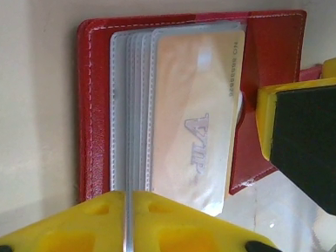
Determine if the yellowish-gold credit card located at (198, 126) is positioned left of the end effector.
no
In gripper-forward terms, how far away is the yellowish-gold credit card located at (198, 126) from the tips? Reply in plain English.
About 5.2 cm.
